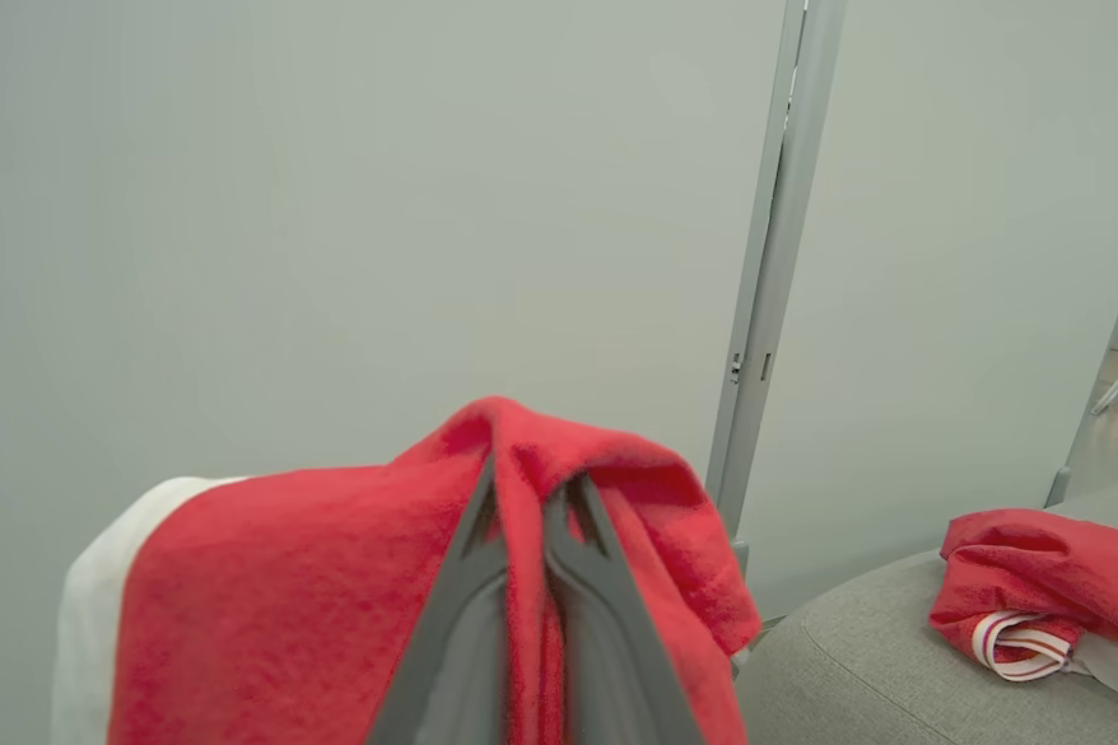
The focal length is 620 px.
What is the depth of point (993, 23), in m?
0.735
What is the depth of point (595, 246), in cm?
59.8
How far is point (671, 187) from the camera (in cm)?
61.6
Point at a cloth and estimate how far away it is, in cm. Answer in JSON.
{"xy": [1061, 599], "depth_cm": 42.5}
